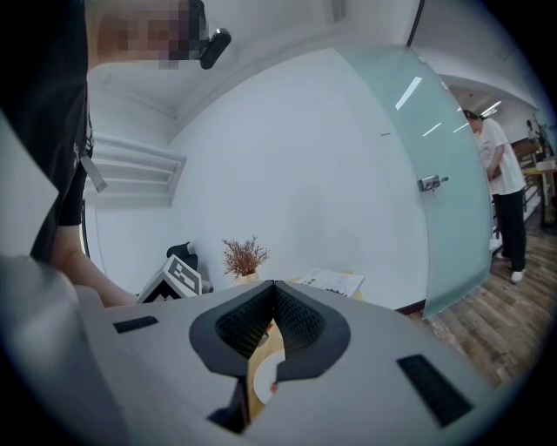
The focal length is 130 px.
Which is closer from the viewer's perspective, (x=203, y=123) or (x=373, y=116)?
(x=373, y=116)

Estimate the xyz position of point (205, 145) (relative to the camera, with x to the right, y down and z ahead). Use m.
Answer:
(-0.748, -0.775, 1.163)

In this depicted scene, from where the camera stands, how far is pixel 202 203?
1223 millimetres

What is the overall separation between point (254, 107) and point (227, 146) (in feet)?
1.419

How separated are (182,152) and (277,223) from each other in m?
1.487

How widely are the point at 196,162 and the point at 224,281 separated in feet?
4.254

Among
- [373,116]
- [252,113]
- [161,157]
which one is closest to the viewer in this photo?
[373,116]

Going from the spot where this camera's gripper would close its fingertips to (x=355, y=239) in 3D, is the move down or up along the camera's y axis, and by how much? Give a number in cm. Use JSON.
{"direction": "down", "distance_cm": 7.8}

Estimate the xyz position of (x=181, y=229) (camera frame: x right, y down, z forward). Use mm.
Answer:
(-1167, 121, 1386)

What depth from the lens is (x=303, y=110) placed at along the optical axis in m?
0.830

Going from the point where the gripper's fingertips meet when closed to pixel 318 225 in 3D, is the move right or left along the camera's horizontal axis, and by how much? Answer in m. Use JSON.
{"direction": "right", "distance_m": 0.290}

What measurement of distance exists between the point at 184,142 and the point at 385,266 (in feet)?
7.780

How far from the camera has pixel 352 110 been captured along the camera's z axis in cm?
71.3

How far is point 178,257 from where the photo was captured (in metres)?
1.182

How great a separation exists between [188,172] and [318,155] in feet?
4.466

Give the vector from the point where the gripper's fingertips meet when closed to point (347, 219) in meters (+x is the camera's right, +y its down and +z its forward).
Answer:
(0.471, -0.056, 0.707)

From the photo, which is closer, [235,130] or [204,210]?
[235,130]

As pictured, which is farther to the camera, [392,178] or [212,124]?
[212,124]

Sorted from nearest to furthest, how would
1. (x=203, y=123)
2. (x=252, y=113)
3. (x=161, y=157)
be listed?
(x=252, y=113), (x=161, y=157), (x=203, y=123)

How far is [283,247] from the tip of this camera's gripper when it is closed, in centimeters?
88.9

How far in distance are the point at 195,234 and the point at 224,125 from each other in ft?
3.861

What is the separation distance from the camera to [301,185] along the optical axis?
89.6 cm

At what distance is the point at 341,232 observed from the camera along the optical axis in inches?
32.77

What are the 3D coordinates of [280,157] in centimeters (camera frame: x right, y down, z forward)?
(2.1, -46.4, 92.5)

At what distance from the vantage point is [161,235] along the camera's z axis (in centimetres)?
131.0

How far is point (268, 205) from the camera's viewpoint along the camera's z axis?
988 millimetres

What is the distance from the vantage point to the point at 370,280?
0.780m
